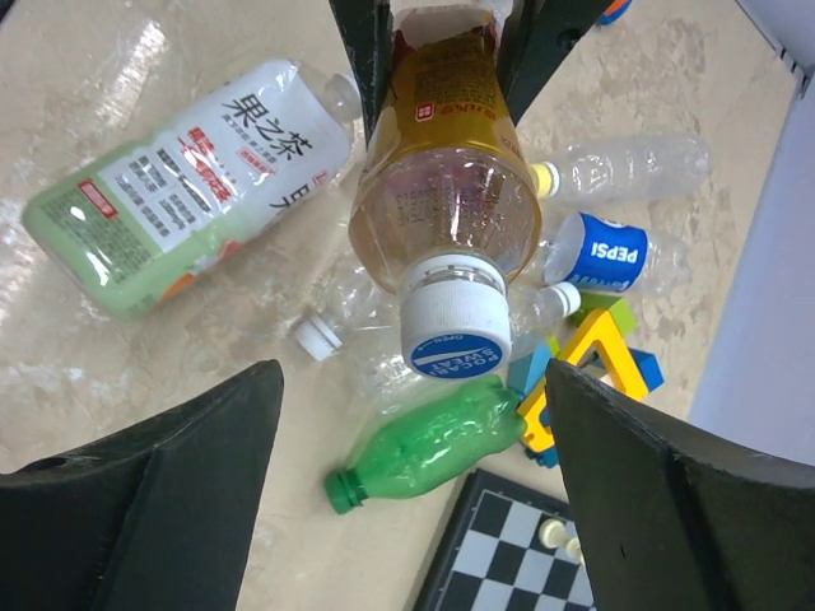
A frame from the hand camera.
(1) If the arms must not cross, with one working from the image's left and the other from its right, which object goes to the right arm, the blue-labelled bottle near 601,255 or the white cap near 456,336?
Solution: the blue-labelled bottle
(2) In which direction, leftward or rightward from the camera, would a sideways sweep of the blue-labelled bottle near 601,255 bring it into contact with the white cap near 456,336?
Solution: leftward
